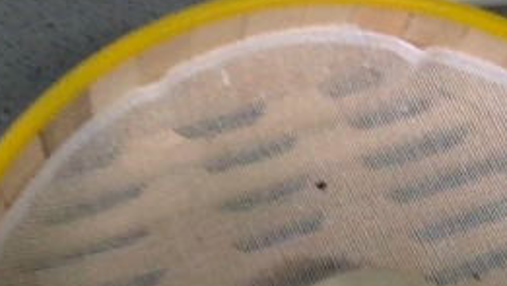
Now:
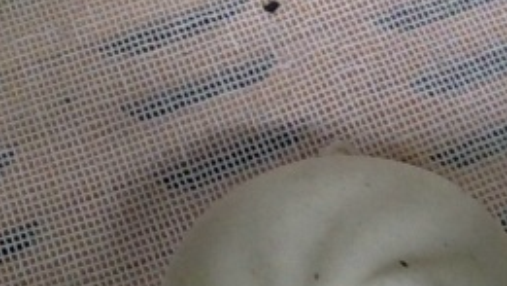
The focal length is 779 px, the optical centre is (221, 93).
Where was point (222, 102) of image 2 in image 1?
[293, 243]
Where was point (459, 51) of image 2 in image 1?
[436, 216]
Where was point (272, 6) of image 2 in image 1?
[322, 185]
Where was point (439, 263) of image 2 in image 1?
out of view
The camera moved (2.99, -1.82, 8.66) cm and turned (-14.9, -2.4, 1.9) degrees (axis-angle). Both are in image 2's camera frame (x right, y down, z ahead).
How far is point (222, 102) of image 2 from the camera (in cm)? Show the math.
In image 1: (293, 243)
Lens distortion: small
Corrected for the turn = (293, 243) rotated by (14.9, 2.4, -1.9) degrees = (326, 36)
Shift in x = 326 - 222 = 104 px
Pixels from centre = 326 - 221 = 105 px
Depth = (focal length * move right - pixels from centre * move ahead) / shift = (779 * 2.99 - 105 * 8.66) / 104 = (2329.21 - 909.3) / 104 = 1419.91 / 104 = 13.7 cm
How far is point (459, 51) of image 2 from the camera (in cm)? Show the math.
In image 1: (436, 216)
Lens distortion: small
Corrected for the turn = (436, 216) rotated by (14.9, 2.4, -1.9) degrees = (471, 5)
Shift in y = 5 - 51 = -46 px
Pixels from centre = 5 - 93 = -88 px
Depth = (focal length * move down - pixels from centre * move ahead) / shift = (779 * (-1.82) - (-88) * 8.66) / (-46) = (-1417.78 - (-762.08)) / (-46) = -655.7 / (-46) = 14.3 cm
